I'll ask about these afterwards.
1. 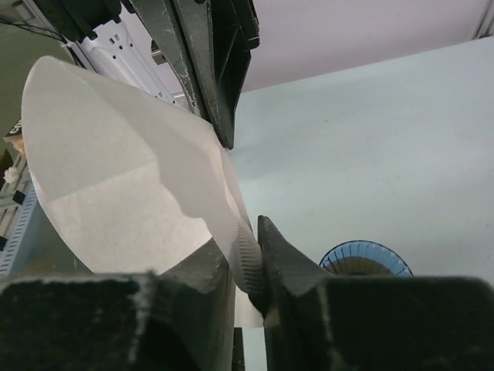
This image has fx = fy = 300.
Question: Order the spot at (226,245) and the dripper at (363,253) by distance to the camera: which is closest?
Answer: The closer one is the spot at (226,245).

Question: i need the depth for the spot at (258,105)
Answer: Its depth is about 30.7 inches.

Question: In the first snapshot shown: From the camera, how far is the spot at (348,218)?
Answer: Looks like 21.7 inches.

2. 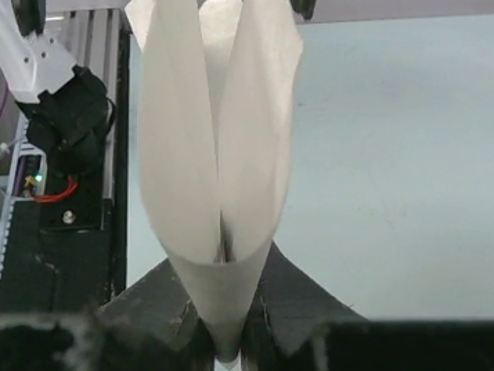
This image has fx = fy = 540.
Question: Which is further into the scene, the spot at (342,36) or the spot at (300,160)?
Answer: That would be the spot at (342,36).

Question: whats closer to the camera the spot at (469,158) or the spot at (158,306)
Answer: That's the spot at (158,306).

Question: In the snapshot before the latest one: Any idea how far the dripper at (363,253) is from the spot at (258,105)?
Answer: About 21.3 inches, straight-line.

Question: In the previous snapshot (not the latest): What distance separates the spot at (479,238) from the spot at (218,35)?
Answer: 20.7 inches or so.

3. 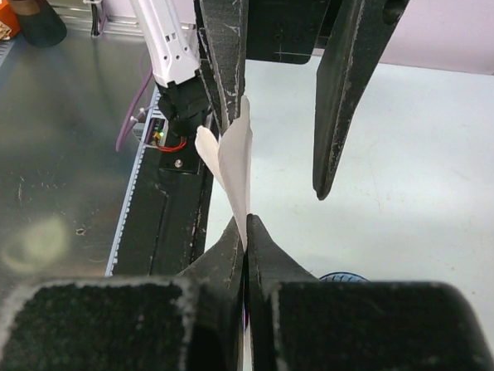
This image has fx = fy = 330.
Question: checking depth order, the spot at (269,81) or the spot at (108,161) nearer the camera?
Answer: The spot at (108,161), by the look of it.

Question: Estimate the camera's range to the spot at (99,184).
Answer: Roughly 22.9 inches from the viewpoint.

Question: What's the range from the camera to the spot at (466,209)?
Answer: Its depth is about 23.9 inches.

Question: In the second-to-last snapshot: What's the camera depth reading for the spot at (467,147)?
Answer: Approximately 28.5 inches.

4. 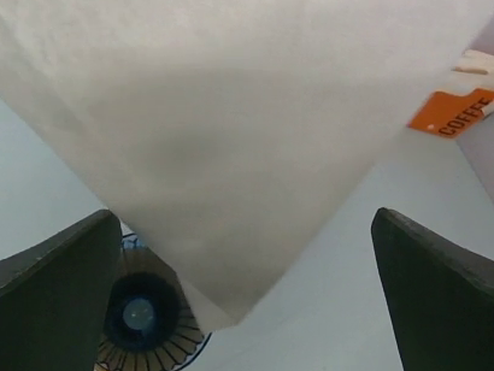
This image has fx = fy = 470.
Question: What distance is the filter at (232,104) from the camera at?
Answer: The filter at (232,104) sits about 4.1 inches away.

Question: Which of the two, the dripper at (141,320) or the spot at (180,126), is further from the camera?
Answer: The dripper at (141,320).

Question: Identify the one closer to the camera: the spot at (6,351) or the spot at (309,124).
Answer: It looks like the spot at (6,351) is nearer.

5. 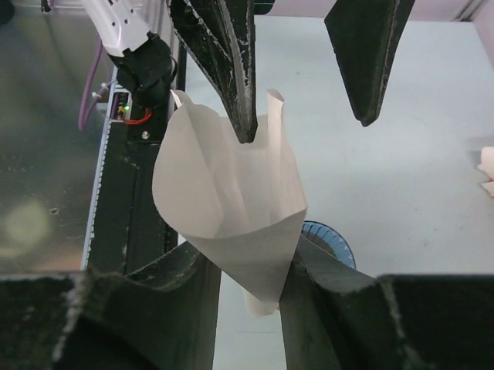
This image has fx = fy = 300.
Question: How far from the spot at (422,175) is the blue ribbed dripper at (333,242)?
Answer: I'd say 14.1 inches.

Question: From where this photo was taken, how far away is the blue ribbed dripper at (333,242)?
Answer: It's about 13.0 inches away.

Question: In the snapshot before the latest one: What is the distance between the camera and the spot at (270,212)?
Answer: It's about 4.6 inches away.

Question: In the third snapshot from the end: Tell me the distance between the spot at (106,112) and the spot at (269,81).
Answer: They're about 13.9 inches apart.

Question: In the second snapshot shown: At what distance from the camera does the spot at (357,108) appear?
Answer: 29.8 inches from the camera.

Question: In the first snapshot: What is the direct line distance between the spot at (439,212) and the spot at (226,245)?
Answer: Roughly 21.4 inches.

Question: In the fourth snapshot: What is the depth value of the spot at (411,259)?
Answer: About 4.5 inches from the camera.

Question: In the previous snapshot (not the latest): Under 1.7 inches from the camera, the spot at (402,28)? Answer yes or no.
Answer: no

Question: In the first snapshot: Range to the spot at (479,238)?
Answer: Close to 19.2 inches.

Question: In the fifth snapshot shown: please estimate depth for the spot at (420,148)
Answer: I'd say 23.7 inches.

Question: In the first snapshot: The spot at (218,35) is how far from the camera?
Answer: Close to 7.4 inches.

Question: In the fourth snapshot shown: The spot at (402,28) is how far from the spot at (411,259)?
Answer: About 2.2 inches, straight-line.

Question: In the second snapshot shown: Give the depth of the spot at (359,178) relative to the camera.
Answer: Depth: 27.1 inches.

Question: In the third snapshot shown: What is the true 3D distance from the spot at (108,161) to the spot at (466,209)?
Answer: My estimate is 26.9 inches.

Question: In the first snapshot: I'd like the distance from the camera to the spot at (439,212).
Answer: Maybe 20.7 inches.

